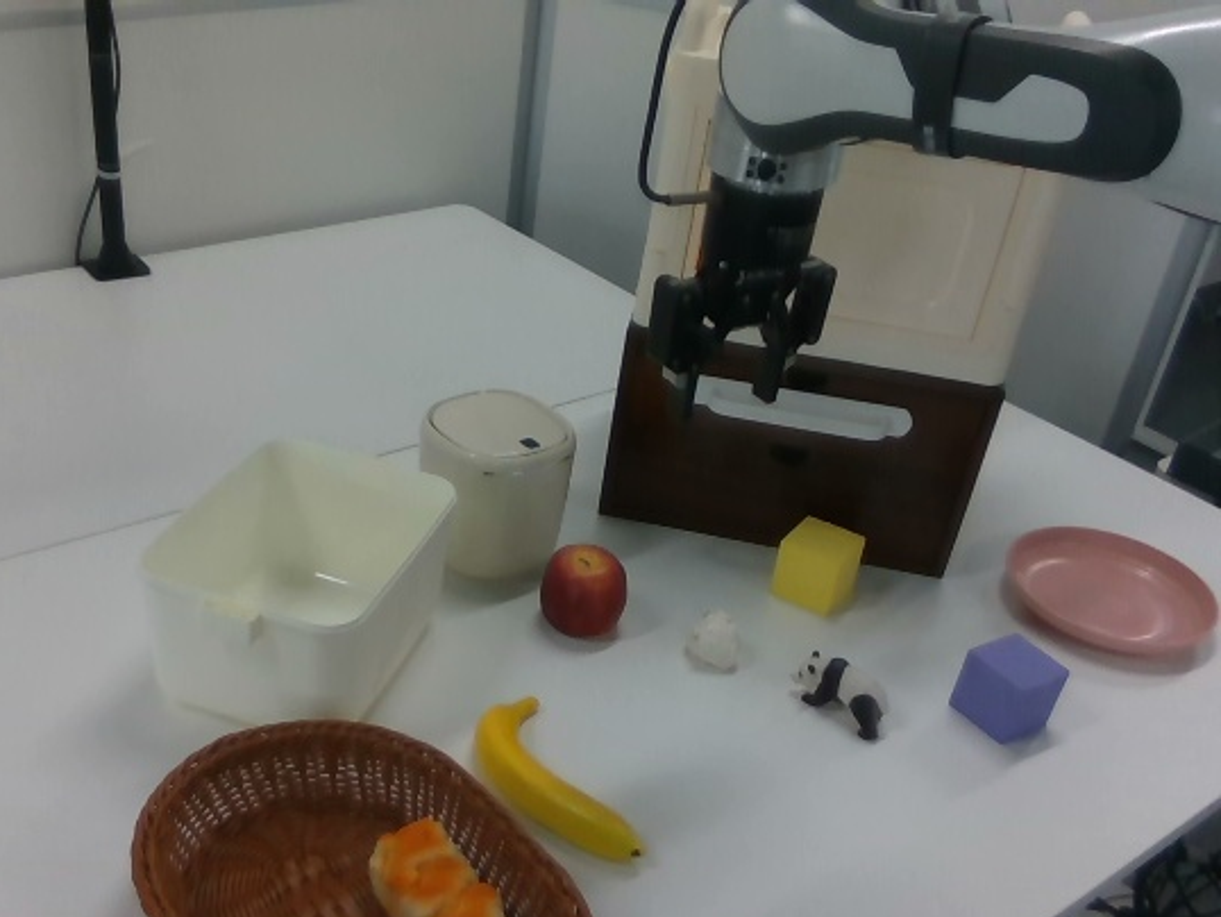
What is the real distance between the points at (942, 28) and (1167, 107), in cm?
11.4
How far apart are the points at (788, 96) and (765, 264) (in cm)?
19.3
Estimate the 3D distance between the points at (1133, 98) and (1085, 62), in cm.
2.7
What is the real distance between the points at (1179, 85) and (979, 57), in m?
0.091
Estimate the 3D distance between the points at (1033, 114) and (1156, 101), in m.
0.054
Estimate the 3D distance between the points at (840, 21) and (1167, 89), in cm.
16.7
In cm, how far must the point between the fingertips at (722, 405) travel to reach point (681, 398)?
4.7
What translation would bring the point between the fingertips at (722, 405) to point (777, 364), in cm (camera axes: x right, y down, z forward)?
3.9, -2.9, -0.5
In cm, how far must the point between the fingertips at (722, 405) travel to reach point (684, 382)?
5.3
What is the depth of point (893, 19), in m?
0.694
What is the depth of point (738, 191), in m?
0.923
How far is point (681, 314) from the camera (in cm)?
93.3
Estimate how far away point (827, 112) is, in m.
0.724
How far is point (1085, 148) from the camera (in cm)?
63.9
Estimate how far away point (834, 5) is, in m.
0.709
